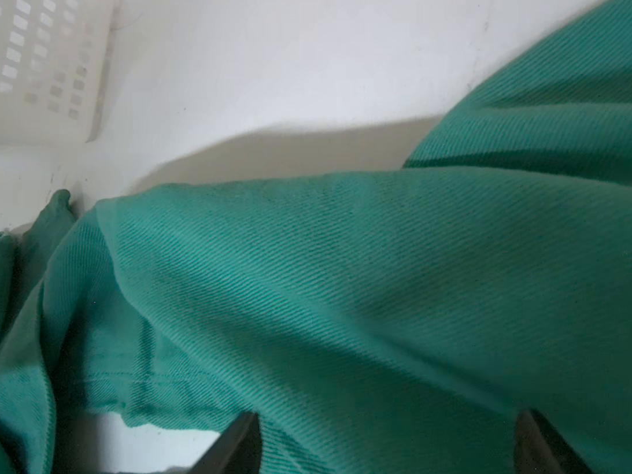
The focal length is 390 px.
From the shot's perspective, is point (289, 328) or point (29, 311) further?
point (29, 311)

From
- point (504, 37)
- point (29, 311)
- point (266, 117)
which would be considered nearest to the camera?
point (504, 37)

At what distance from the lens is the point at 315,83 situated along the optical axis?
0.197 meters

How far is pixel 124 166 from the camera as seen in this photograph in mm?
301

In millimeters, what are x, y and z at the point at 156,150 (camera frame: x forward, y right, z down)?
(279, -102, -55)

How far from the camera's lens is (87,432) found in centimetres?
28.1

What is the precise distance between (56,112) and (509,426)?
1.106ft

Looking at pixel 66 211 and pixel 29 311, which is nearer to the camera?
pixel 29 311

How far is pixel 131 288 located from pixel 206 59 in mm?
147

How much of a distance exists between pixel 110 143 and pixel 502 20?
0.287 metres

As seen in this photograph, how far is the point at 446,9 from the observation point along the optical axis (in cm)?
15.6

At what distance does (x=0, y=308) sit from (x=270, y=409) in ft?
0.938

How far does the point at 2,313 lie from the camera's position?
0.332m

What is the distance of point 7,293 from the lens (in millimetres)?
342

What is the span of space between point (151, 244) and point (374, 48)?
0.129 meters

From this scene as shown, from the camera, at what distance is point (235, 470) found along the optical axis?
0.086 metres

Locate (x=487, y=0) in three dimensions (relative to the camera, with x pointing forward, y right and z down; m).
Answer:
(0.144, 0.070, -0.091)

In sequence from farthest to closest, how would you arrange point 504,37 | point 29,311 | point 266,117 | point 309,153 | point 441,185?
1. point 29,311
2. point 266,117
3. point 309,153
4. point 504,37
5. point 441,185

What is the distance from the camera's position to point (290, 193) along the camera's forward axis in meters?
0.151

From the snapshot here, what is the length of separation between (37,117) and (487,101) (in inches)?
11.89

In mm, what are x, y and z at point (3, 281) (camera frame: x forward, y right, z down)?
(342, -229, 29)

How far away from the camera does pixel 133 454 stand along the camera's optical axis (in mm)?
249

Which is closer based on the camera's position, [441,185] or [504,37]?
[441,185]
